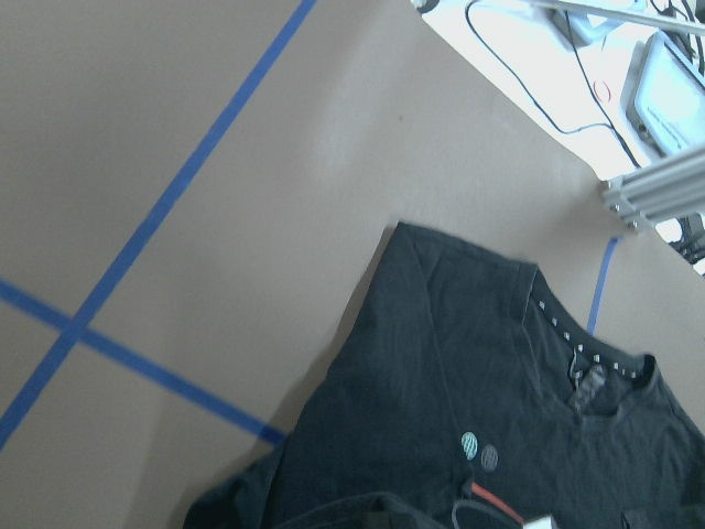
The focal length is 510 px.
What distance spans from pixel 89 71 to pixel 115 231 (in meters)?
0.112

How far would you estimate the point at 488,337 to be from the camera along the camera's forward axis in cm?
45.3

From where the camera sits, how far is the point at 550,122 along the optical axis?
73.8 cm

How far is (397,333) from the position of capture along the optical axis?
1.312 feet

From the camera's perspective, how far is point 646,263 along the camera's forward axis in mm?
591

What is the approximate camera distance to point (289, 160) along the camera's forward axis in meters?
0.398

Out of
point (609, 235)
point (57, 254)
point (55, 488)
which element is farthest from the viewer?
point (609, 235)

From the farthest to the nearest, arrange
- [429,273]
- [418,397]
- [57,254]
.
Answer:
[429,273], [418,397], [57,254]

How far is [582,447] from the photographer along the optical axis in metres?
0.474

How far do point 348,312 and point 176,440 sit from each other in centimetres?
15.0

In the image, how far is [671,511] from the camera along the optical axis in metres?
0.503

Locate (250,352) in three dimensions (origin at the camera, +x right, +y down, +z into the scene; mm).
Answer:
(-70, 58, 350)

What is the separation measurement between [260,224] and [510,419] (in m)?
0.270

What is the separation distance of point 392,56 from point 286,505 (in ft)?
1.263

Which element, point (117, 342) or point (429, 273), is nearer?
point (117, 342)

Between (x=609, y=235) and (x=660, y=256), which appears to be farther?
(x=660, y=256)

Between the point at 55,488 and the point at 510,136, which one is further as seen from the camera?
the point at 510,136

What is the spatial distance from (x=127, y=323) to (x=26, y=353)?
5.5 centimetres

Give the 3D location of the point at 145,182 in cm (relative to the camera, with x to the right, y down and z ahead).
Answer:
(-13.8, -5.7, 34.2)

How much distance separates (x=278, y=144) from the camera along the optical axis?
1.299 feet

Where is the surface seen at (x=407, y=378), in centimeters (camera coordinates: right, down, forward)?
(4.2, 8.7, 40.0)

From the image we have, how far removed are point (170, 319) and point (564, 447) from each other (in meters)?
0.362

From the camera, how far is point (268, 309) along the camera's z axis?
36.3 centimetres
